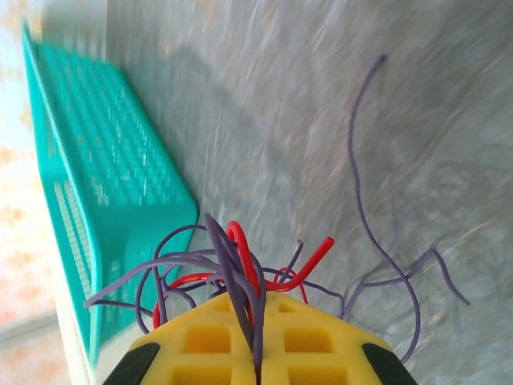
Input: Which way should the end effector shift to line up with the teal basket near (x=116, y=192), left or right?
Output: left
Input: distance from camera to the teal basket near (x=116, y=192)? I need it in m.
Output: 0.257
